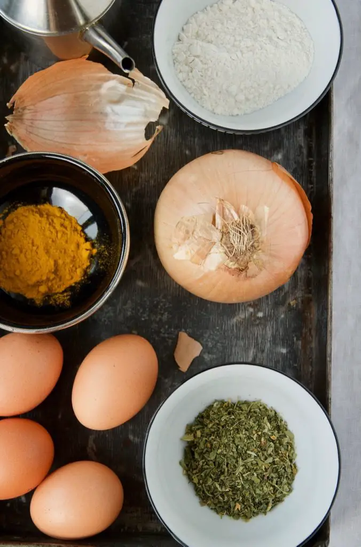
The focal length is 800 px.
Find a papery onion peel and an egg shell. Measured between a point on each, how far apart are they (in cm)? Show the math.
Papery onion peel: at (87, 113), depth ≈ 46.4 cm
Egg shell: at (114, 381), depth ≈ 42.7 cm
Gap across the image ≈ 15.2 cm
Depth gap = 46.4 - 42.7 = 3.7 cm
Distance = √(gap across the image² + depth gap²) = √(15.2² + 3.7²) = 15.6 cm
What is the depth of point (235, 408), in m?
0.460
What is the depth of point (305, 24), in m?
0.466
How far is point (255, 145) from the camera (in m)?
0.477
